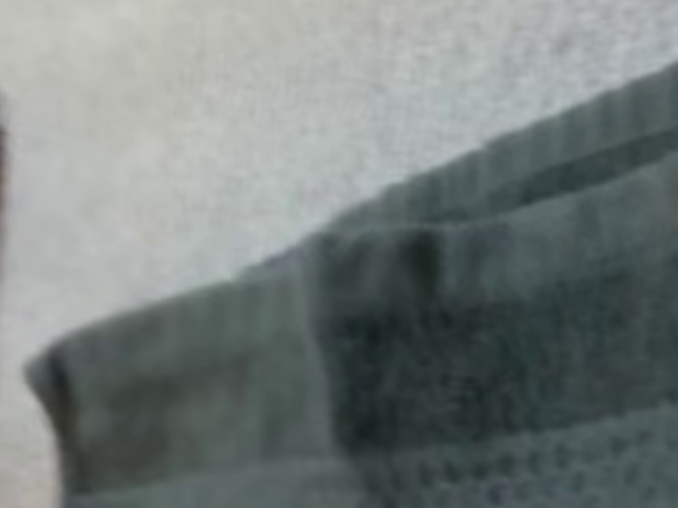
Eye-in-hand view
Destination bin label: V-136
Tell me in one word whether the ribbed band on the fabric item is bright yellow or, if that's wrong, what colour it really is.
Green

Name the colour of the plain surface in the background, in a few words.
Pale greyish white

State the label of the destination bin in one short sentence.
The destination bin is labelled V-136.

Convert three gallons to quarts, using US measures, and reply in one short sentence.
Three US gallons is 12 quarts.

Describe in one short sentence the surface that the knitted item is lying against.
It is a plain, pale surface with a slightly grainy or woven look.

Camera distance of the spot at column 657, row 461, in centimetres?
Somewhere near 24.1cm.

